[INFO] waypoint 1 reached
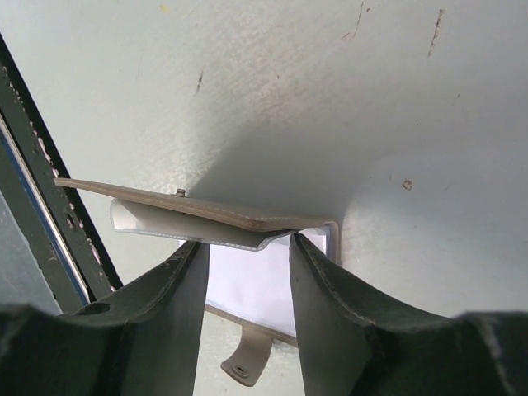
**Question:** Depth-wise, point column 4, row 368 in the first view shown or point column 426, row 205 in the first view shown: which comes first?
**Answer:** point column 4, row 368 in the first view shown

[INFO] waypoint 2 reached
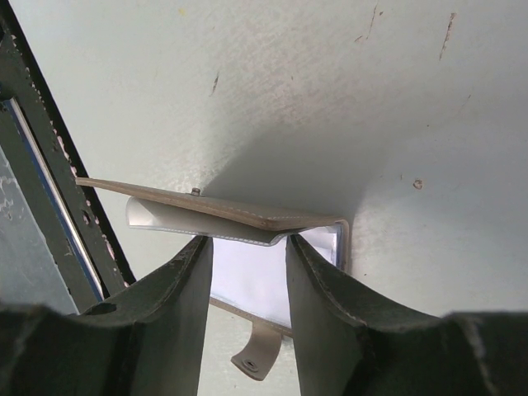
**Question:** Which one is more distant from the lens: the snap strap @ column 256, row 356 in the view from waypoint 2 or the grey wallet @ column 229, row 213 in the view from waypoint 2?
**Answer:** snap strap

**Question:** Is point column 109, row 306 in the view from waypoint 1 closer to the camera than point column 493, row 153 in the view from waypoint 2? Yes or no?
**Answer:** yes

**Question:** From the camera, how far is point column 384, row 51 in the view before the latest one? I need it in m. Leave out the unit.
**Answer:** 0.138

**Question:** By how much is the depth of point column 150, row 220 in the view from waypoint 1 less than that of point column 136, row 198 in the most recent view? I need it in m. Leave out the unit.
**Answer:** 0.039

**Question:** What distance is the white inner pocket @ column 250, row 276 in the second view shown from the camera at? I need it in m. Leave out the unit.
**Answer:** 0.218

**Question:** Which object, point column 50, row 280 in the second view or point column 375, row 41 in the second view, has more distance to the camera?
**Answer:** point column 50, row 280 in the second view

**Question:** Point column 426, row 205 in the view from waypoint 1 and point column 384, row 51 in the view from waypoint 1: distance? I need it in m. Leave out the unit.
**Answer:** 0.064

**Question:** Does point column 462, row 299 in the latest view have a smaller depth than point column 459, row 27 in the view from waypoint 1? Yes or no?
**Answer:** no

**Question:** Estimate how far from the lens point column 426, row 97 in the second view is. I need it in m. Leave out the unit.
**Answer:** 0.140

